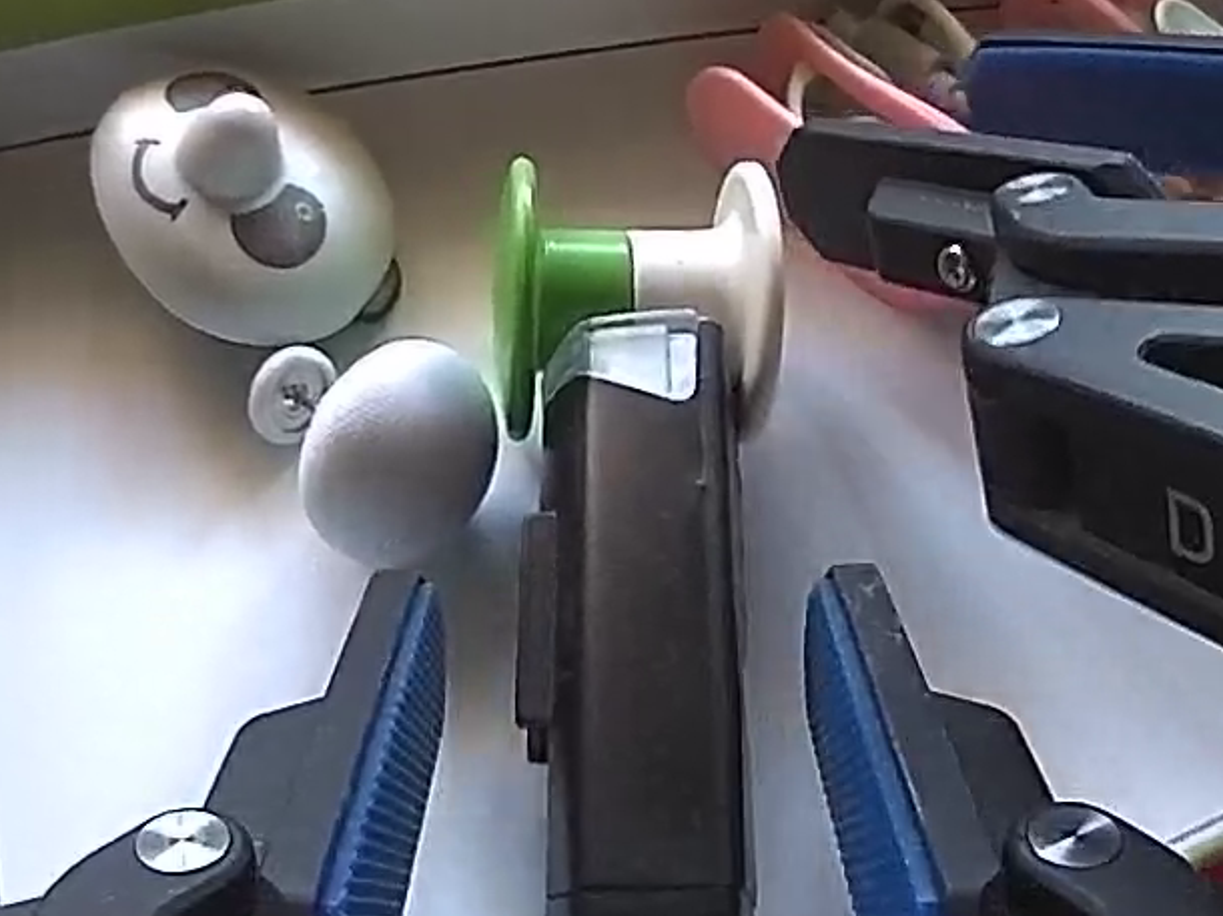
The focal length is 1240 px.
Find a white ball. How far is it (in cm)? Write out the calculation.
Pixel: (401, 441)
Edge pixels: (329, 542), (469, 364)
Apparent size = sqrt((469 - 329)^2 + (542 - 364)^2) = 226 px
Physical size: about 2.5 cm
Distance from the camera = focal length * physical size / apparent size = 1240 * 2.5 / 226 = 13.7 cm
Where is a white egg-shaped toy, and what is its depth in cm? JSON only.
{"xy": [235, 197], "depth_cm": 14.6}
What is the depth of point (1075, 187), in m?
0.113
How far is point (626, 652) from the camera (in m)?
0.111
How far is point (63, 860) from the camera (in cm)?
11.4
